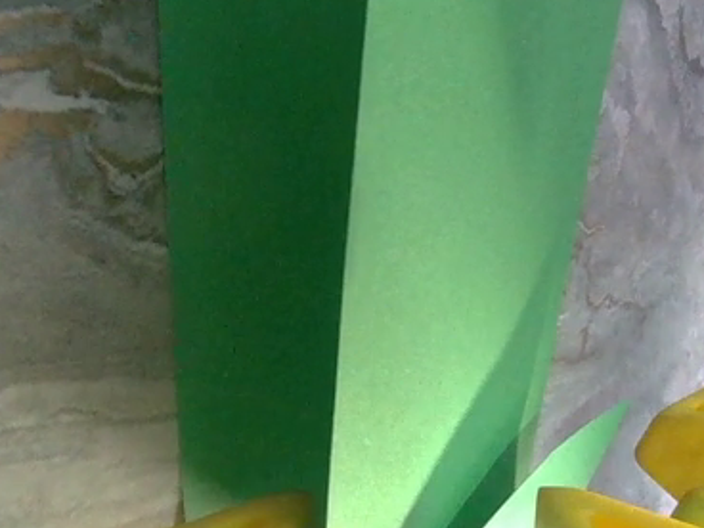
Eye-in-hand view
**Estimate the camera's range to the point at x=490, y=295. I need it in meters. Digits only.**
0.103

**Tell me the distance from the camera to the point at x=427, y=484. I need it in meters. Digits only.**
0.101

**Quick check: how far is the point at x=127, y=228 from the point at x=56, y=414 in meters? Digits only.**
0.020

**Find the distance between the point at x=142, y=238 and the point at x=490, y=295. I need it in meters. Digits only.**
0.047

